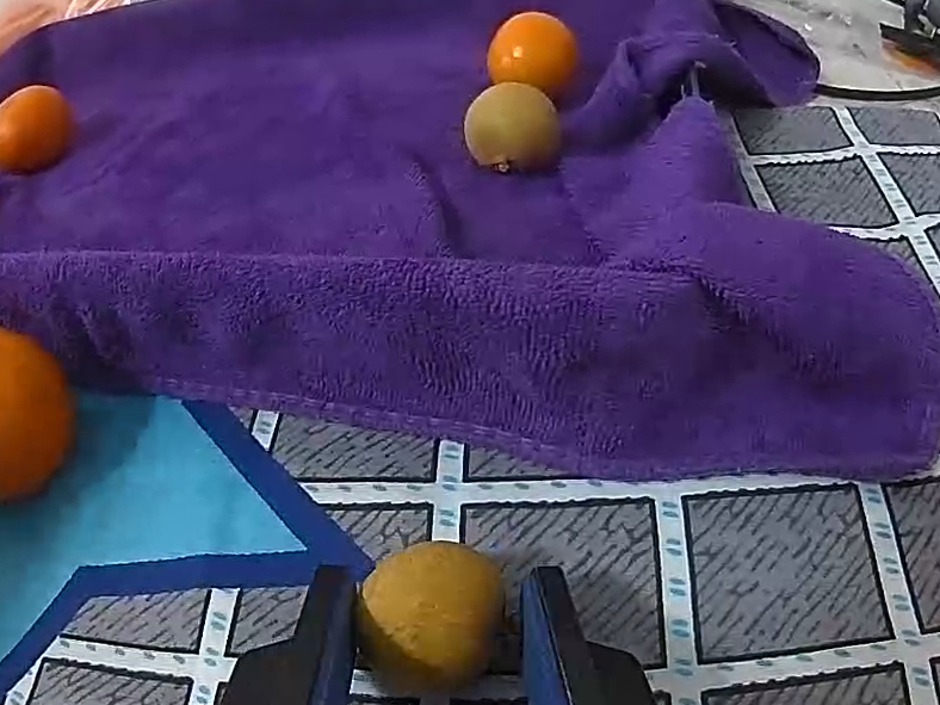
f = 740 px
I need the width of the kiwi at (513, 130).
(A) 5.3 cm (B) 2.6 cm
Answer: (B) 2.6 cm
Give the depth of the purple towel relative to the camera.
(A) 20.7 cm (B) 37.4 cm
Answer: (A) 20.7 cm
